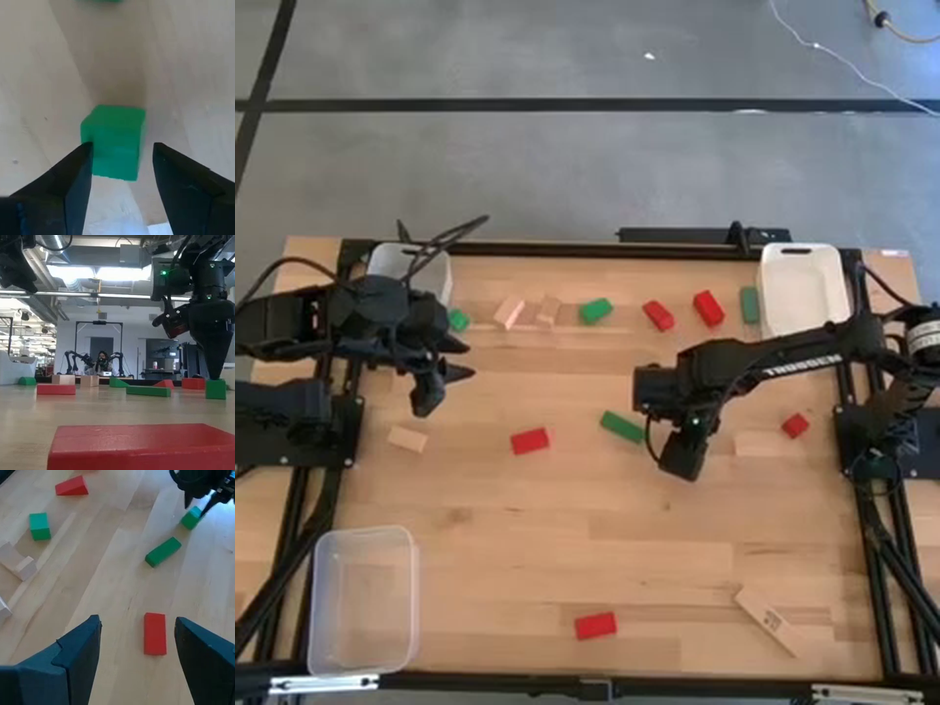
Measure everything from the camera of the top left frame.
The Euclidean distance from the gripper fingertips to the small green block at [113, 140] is 0.9 cm.
